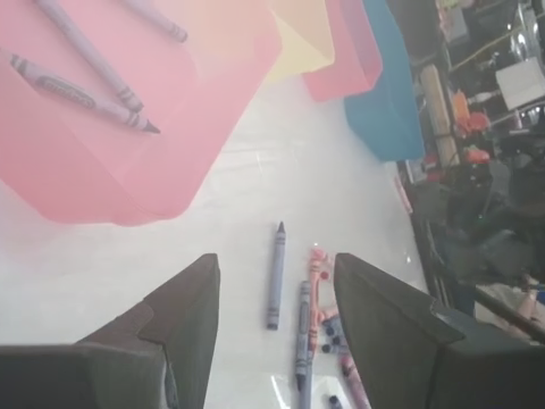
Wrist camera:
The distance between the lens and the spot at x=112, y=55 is 20.8 cm.
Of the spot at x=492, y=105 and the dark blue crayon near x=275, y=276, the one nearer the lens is the dark blue crayon near x=275, y=276.
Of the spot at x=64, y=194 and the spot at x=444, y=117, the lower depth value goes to the spot at x=64, y=194.
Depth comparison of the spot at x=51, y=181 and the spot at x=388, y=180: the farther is the spot at x=388, y=180.
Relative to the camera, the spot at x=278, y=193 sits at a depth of 35.2 cm.
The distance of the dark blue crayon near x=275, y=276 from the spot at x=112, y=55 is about 19.9 cm.
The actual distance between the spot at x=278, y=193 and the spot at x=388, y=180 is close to 47.0 cm.
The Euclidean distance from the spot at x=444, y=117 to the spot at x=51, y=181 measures 268.6 cm.
